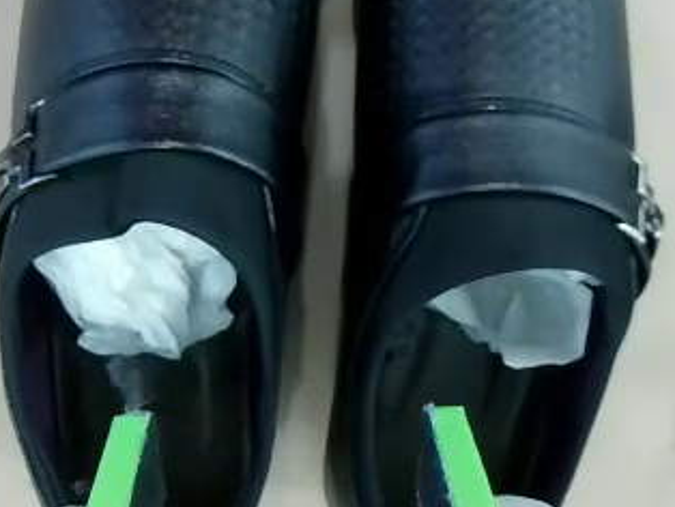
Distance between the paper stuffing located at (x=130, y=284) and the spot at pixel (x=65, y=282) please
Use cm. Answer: approximately 1.6 cm
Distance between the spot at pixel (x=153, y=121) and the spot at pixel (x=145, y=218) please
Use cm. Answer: approximately 2.2 cm
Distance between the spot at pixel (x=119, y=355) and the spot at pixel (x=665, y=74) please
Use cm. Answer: approximately 20.8 cm
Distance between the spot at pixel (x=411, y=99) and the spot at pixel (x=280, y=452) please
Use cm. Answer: approximately 14.7 cm
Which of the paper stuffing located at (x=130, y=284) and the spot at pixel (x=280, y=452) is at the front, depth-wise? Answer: the paper stuffing located at (x=130, y=284)
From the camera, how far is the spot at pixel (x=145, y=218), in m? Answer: approximately 0.160 m
